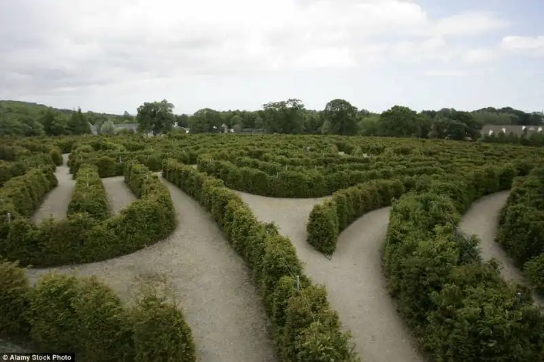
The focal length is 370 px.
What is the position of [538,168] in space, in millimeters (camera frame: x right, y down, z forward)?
(16837, -817, 23234)

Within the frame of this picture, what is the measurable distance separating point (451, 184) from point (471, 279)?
39.5ft

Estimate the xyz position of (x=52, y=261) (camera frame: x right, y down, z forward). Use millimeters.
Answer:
(-8388, 3085, 14008)

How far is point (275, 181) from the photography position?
24031 millimetres

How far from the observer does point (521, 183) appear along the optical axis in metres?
22.3

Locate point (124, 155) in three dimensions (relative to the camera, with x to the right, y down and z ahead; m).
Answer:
(-13.96, -2.39, 34.84)

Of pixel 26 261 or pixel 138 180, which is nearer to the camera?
pixel 26 261

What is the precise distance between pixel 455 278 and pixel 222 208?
1112 centimetres

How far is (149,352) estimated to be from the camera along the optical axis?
8164 mm

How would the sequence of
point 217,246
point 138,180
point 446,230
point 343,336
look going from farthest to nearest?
point 138,180 > point 217,246 > point 446,230 > point 343,336

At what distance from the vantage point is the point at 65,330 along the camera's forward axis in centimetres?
899

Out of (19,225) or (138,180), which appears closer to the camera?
(19,225)

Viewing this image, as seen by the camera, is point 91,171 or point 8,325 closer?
point 8,325

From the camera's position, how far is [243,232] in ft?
48.7

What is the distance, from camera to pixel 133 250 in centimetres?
1547

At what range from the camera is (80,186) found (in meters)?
20.3

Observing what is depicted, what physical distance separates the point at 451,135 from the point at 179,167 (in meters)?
59.6

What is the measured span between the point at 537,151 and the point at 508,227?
3237 cm

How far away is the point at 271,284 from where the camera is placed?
11078 millimetres

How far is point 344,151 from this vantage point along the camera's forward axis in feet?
153

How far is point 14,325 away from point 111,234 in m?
5.49

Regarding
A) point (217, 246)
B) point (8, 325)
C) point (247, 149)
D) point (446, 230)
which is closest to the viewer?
point (8, 325)

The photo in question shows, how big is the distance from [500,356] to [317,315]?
391 centimetres
